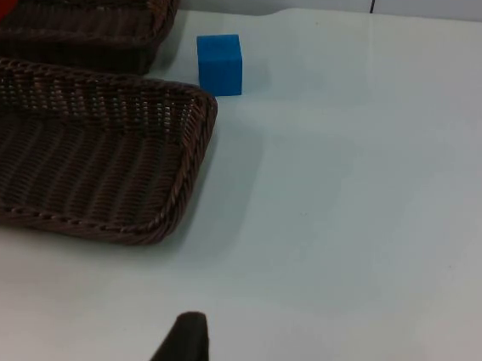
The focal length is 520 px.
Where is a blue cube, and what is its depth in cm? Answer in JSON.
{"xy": [219, 51], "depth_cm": 57.6}
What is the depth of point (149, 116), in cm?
53.0
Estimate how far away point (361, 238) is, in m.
0.47
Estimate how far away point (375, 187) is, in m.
0.51
